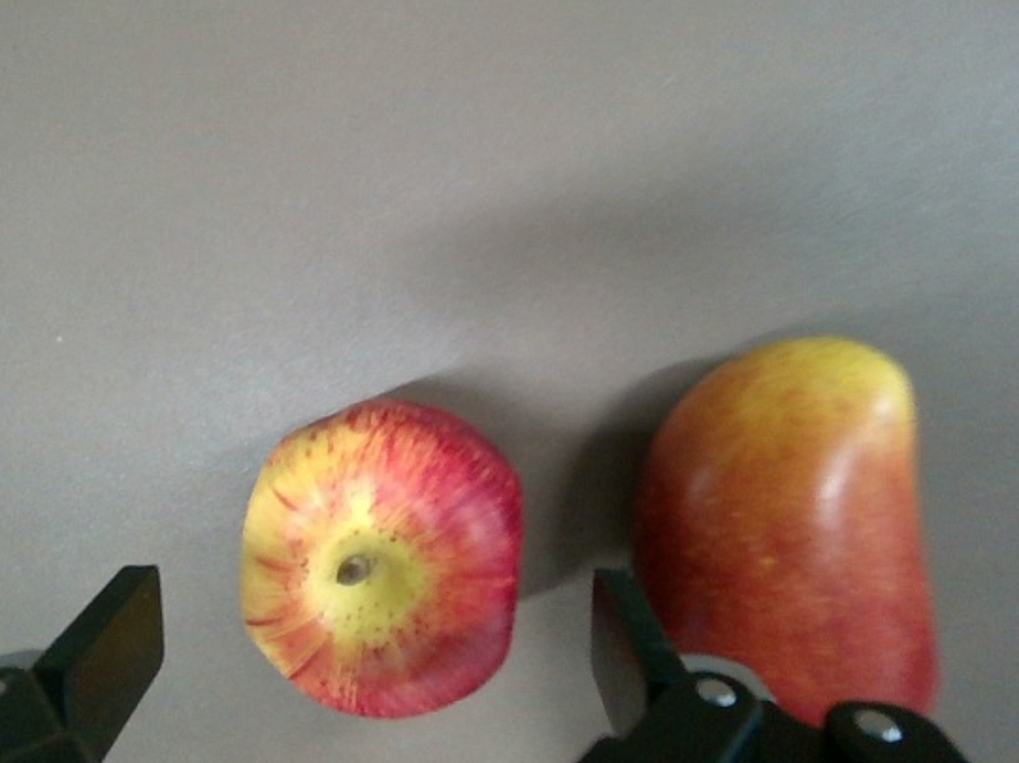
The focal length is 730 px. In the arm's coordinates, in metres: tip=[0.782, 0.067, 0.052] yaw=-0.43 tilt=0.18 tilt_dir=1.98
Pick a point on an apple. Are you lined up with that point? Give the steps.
Apple: at (381, 560)
Where the gripper would land: (376, 608)
Error right in the image ≈ 0.004 m
Error up in the image ≈ 0.014 m
Image right, in the arm's axes = (cos(yaw), sin(yaw)) = (cos(-0.43), sin(-0.43)) = (0.909, -0.417)
Image up, in the arm's axes = (-sin(yaw), cos(yaw)) = (0.417, 0.909)
Move = error right × image right + error up × image up = 0.004 × (0.909, -0.417) + 0.014 × (0.417, 0.909) = (0.009, 0.011) m
Target = tip + move = (0.782, 0.067) + (0.009, 0.011) = (0.791, 0.078) m
Length of the move = √(0.009² + 0.011²) = 0.014 m
Lined up (within 0.02 m)? 0.014 < 0.02, so yes
